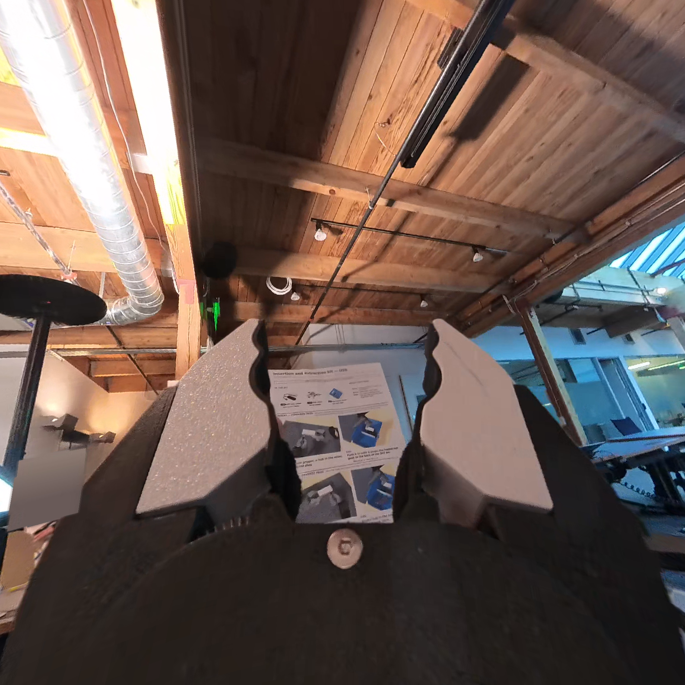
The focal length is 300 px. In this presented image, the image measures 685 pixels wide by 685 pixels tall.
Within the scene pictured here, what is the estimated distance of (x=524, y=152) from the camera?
2752 mm

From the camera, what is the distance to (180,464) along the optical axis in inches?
2.67

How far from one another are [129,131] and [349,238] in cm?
214.1

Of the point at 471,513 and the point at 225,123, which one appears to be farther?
the point at 225,123

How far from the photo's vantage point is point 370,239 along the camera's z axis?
3.596 m

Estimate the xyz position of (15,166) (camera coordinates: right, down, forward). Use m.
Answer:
(-2.427, -1.308, 2.276)

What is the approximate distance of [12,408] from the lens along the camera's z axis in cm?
369.6

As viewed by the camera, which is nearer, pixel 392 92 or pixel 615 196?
pixel 392 92

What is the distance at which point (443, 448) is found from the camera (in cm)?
6.9

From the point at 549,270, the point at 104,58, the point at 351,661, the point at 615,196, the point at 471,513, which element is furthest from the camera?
the point at 549,270

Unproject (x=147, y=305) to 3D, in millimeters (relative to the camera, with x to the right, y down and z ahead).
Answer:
(-1779, -340, 2786)

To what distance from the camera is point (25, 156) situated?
7.281 feet

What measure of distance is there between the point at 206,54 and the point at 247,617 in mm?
2644

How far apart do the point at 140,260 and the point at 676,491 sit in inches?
215.11

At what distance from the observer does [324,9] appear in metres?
1.704

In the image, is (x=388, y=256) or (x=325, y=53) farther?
(x=388, y=256)

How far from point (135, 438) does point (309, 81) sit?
2.640 metres

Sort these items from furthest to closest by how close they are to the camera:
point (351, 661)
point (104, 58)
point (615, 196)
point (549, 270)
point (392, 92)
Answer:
point (549, 270) > point (615, 196) > point (392, 92) > point (104, 58) > point (351, 661)

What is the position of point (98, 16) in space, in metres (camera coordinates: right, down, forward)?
(-1.299, -1.742, 1.627)

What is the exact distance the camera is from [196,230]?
2.122m

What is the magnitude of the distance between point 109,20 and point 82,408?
5144 mm

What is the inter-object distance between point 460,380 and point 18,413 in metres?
1.672

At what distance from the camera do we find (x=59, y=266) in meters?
2.540
